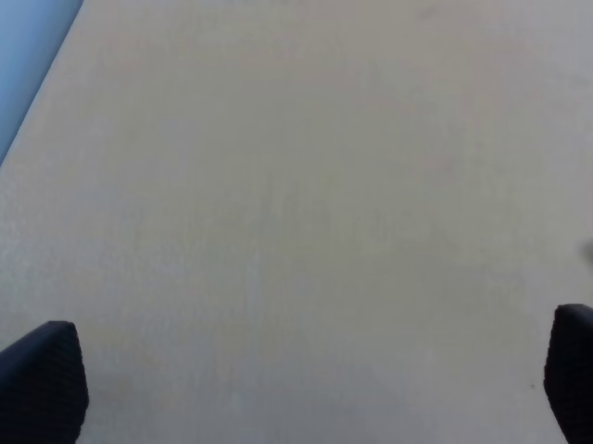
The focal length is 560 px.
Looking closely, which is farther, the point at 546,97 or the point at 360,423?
the point at 546,97

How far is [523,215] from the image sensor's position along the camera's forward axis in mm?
427

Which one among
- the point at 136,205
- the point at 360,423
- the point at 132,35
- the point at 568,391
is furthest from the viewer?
the point at 132,35

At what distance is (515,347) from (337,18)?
0.344m

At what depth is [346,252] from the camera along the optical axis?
40.7cm

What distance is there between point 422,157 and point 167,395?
0.860 feet

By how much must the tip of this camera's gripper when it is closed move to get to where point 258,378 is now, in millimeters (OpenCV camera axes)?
(-30, 70, 237)

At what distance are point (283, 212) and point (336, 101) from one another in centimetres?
12.3

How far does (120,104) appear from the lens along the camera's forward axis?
0.481 metres

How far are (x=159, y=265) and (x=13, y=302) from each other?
0.098 meters

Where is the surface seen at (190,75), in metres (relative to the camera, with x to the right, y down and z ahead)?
(-0.096, -0.131, 0.502)

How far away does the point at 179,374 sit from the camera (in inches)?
14.11

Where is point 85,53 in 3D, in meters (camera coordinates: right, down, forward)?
(-0.193, -0.154, 0.515)

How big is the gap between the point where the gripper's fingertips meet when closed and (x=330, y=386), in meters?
0.247

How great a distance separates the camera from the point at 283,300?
1.267ft

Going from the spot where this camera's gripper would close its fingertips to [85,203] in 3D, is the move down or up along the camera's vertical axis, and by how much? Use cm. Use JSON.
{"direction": "up", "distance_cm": 4.2}

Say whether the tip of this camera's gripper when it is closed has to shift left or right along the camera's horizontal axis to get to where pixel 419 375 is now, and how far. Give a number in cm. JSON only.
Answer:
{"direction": "right", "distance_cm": 7.2}

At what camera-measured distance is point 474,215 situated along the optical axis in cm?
42.6

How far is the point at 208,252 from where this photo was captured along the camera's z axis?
0.405m

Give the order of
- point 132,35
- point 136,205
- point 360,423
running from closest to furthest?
point 360,423 < point 136,205 < point 132,35

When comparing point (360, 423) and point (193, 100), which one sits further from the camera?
point (193, 100)

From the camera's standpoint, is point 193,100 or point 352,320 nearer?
point 352,320

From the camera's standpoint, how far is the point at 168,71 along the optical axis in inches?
19.83

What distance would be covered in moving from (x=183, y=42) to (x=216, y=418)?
343mm

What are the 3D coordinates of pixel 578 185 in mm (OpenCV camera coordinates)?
(216, -29, 442)

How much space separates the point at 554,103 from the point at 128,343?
1.295 ft

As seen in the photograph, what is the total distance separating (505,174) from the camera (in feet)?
1.467
